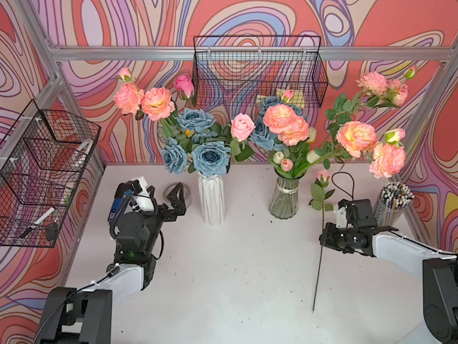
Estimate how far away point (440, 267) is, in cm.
48.6
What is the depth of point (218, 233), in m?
1.039
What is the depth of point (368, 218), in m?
0.760
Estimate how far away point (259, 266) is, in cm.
95.1
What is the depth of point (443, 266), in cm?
48.7
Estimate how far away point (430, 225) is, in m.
1.059
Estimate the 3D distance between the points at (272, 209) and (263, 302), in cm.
31.9
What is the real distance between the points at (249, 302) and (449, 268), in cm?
52.9
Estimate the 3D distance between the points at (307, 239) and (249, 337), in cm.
36.0
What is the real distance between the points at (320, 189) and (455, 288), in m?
0.581
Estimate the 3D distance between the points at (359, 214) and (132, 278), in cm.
54.6
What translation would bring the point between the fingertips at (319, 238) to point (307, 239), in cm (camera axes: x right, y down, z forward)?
-2.6, 1.0, 5.2
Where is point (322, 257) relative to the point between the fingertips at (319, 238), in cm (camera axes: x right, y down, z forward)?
-0.3, 5.3, -3.5
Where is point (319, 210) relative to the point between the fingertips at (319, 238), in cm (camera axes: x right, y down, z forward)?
1.0, -8.6, 4.2
